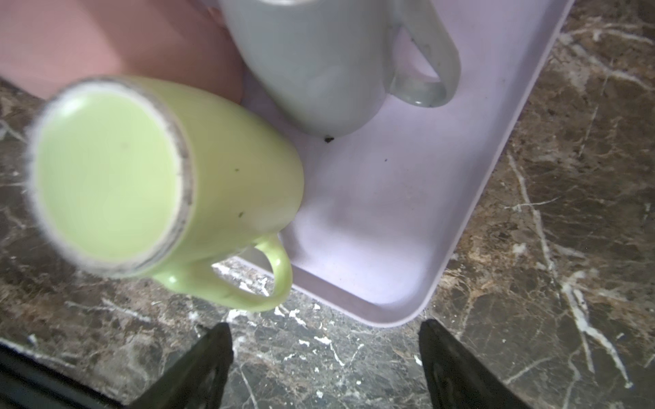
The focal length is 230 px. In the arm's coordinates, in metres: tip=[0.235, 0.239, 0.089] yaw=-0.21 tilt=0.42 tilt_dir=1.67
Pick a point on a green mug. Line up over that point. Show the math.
Green mug: at (212, 177)
Where the gripper would land: (338, 268)
Error right in the picture ≈ -0.033 m
Error up in the picture ≈ 0.059 m
Picture right, in the arm's axes = (cos(yaw), sin(yaw)) = (cos(-0.21), sin(-0.21)) = (0.978, -0.208)
Picture up, in the arm's axes = (-sin(yaw), cos(yaw)) = (0.208, 0.978)
Move = error right × picture right + error up × picture up = -0.033 × (0.978, -0.208) + 0.059 × (0.208, 0.978) = (-0.020, 0.065) m
Goal = tip + move = (0.235, 0.239) + (-0.020, 0.065) = (0.215, 0.304) m
Distance to move = √((-0.020)² + 0.065²) = 0.068 m
Lined up already (within 0.02 m)? 0.068 ≥ 0.02, so no
